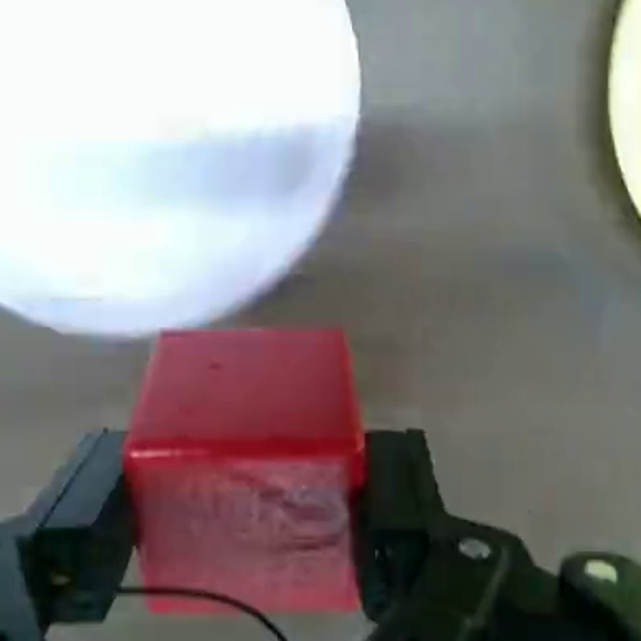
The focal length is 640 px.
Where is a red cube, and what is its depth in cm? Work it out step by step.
Pixel: (246, 464)
Endpoints: (127, 469), (362, 469)
Span in the image = 362 - 127 = 235 px
Real span ≈ 4.5 cm
Depth = focal length × real span / span in the image = 640 × 4.5 / 235 = 12.3 cm
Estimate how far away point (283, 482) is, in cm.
12.2
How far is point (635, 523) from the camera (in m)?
0.283
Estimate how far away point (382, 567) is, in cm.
11.0
